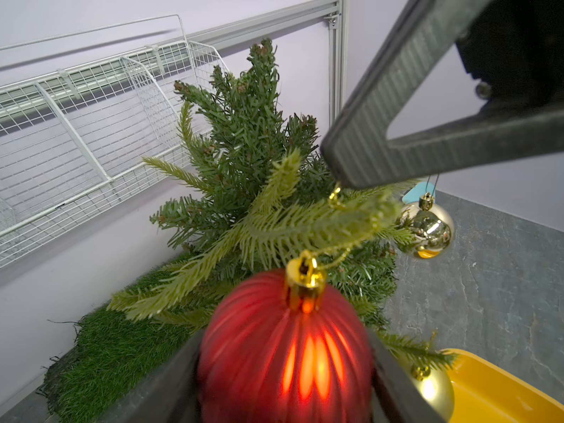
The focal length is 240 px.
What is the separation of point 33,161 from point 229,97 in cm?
36.2

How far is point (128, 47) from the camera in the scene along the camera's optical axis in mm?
359

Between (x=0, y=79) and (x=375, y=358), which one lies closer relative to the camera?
(x=375, y=358)

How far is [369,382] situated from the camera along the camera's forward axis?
0.06m

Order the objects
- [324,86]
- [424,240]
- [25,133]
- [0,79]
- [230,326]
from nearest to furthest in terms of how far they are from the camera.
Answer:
[230,326] < [424,240] < [0,79] < [25,133] < [324,86]

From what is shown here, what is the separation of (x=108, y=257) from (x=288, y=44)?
59.6cm

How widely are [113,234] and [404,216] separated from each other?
0.49m

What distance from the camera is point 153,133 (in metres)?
0.43

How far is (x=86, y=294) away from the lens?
448 mm

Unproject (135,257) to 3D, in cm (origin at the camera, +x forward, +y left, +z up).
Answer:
(49.1, 30.7, -8.9)

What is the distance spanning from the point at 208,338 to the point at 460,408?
0.42 m

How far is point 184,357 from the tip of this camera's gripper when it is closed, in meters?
0.04

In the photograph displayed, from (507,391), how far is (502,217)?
39.2 cm

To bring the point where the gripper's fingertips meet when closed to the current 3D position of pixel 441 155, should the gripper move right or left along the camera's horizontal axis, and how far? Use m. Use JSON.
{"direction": "right", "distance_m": 0.041}

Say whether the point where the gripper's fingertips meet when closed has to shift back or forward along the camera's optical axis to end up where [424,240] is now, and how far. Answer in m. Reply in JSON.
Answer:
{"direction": "forward", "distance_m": 0.145}

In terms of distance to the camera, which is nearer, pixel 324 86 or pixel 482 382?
pixel 482 382

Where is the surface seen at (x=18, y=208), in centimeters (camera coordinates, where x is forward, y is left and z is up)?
(34.0, 38.7, 0.5)

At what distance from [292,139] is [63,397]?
47.2 cm

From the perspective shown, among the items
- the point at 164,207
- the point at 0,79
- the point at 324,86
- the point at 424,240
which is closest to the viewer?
the point at 164,207

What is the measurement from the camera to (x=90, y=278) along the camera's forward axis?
0.44m

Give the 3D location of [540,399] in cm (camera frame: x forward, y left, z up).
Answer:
(28.2, -29.8, -20.4)

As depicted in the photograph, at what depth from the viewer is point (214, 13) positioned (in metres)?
0.43

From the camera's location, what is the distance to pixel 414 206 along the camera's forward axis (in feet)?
0.81

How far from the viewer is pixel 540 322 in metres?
0.39

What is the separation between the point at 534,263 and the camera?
468 mm

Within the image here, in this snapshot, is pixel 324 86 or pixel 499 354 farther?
pixel 324 86

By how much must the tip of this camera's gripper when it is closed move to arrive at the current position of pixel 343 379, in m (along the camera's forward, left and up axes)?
(-0.036, -0.017, 0.010)
